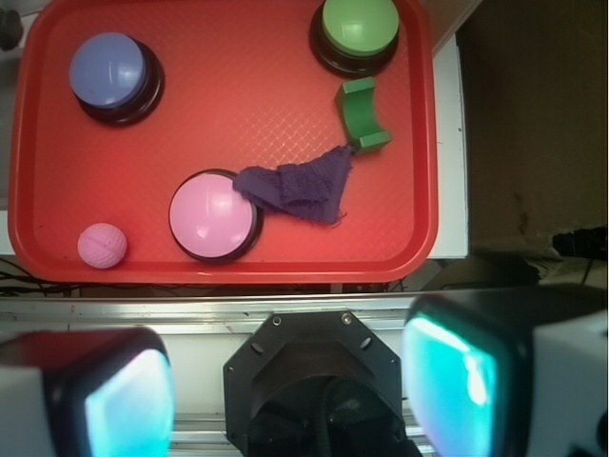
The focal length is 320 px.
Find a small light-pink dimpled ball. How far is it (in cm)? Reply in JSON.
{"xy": [103, 247], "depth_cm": 26.1}
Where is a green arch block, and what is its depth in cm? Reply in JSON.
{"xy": [362, 111], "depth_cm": 28.3}
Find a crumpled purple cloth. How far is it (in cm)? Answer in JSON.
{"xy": [300, 185], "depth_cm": 26.7}
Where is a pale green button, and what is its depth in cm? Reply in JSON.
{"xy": [356, 29], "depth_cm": 26.6}
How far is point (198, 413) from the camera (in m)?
0.274
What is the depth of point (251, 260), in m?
0.283
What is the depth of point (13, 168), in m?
0.275
